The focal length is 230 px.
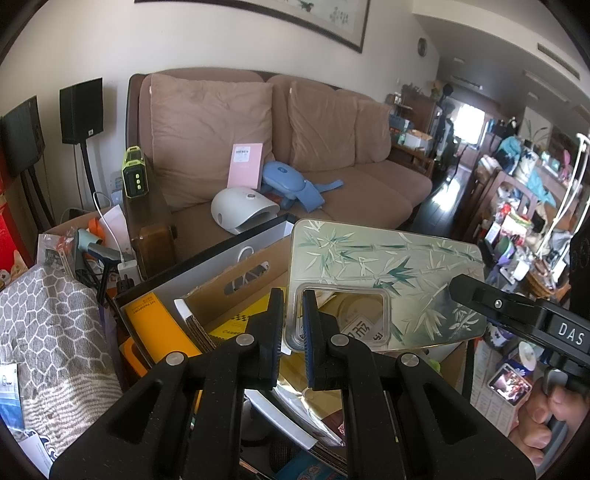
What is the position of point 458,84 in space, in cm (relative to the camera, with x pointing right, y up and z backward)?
(329.0, 304.2, -280.9)

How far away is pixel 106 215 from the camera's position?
552 millimetres

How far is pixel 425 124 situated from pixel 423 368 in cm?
290.6

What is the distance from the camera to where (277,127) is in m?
1.001

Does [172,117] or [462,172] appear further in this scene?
[462,172]

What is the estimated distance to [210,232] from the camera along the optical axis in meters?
0.633

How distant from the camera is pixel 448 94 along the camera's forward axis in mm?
2461

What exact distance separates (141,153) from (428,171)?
6.126 feet

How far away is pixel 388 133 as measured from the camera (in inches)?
62.03

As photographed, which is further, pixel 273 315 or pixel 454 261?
pixel 454 261

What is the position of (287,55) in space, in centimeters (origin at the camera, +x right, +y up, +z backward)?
(-3.5, 106.4, -102.1)

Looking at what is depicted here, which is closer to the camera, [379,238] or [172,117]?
[379,238]

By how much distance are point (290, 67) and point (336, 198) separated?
890mm

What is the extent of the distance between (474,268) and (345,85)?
182.1cm

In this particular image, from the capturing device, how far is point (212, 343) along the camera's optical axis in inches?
6.46

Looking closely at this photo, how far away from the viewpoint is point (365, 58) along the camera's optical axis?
142.7 centimetres

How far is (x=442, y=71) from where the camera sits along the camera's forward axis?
2514 millimetres
